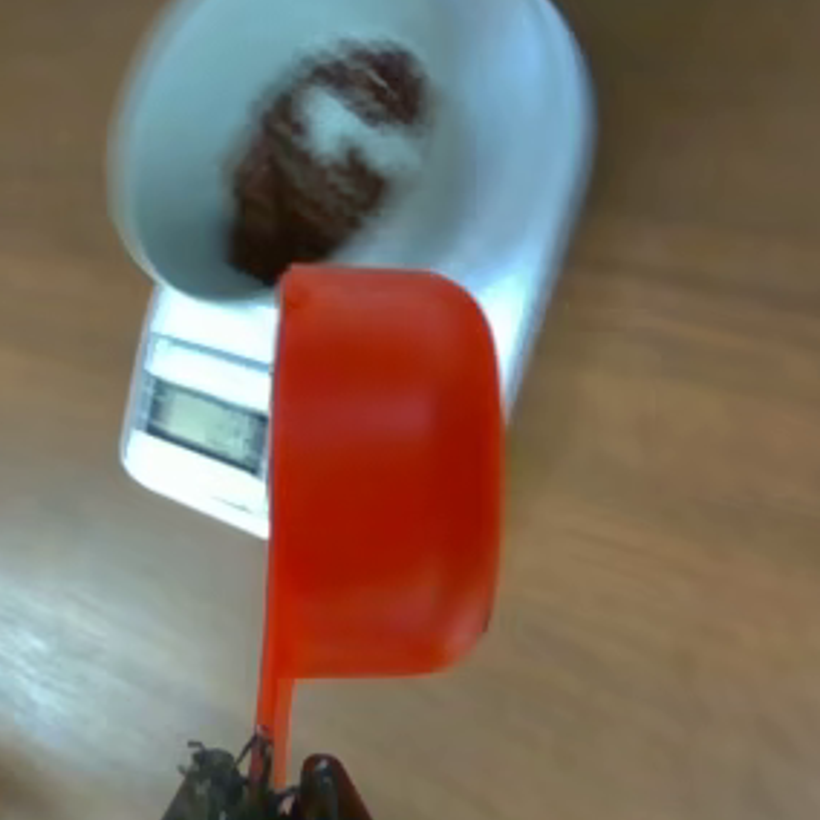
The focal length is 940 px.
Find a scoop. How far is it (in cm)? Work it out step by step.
Position in the image: (385, 474)
Opposite edges: (375, 673), (394, 272)
Size in the image = √((394 − 375)² + (673 − 272)²) = 401 px
True size ≈ 4.6 cm
Depth = focal length × true size / size in the image = 940 × 4.6 / 401 = 10.8 cm
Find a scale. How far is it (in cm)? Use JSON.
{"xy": [197, 411], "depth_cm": 37.6}
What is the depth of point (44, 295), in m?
0.464
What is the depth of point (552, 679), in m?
0.304
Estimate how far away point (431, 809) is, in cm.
32.1
